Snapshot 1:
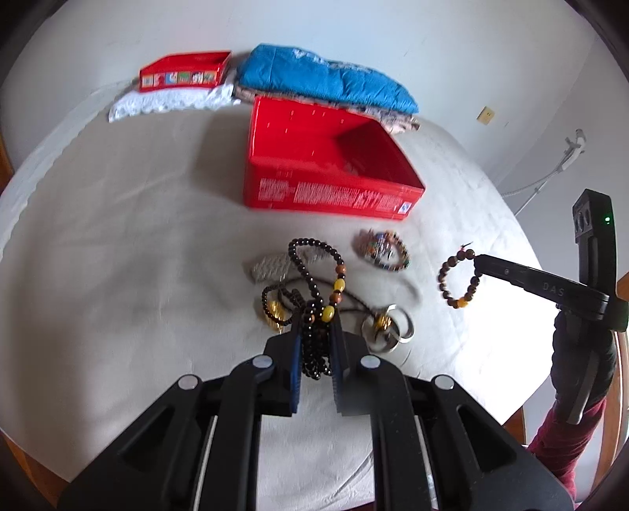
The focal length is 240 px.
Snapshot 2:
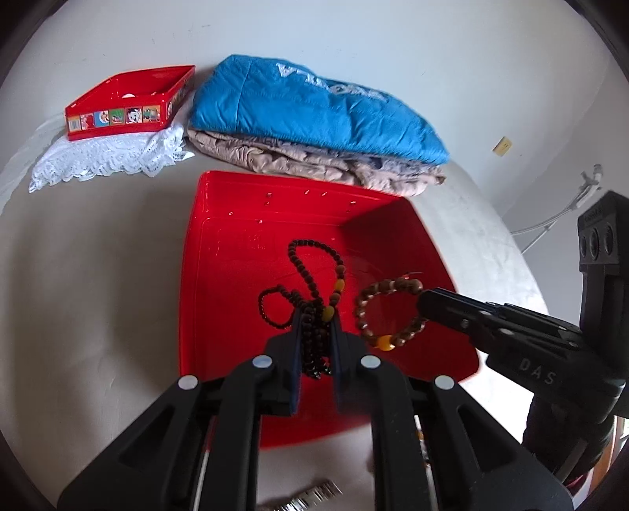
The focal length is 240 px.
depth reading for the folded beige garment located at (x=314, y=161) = 35.1 centimetres
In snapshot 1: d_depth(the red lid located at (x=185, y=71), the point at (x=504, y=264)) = 20.6 centimetres
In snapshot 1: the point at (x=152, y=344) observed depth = 17.5 centimetres
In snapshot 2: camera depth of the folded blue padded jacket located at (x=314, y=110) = 31.4 centimetres
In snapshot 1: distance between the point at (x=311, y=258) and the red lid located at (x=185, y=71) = 55.4 centimetres
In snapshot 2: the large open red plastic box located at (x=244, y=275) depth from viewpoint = 23.4 centimetres
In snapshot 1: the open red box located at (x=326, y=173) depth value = 26.5 centimetres
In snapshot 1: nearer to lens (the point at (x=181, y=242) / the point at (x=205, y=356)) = the point at (x=205, y=356)
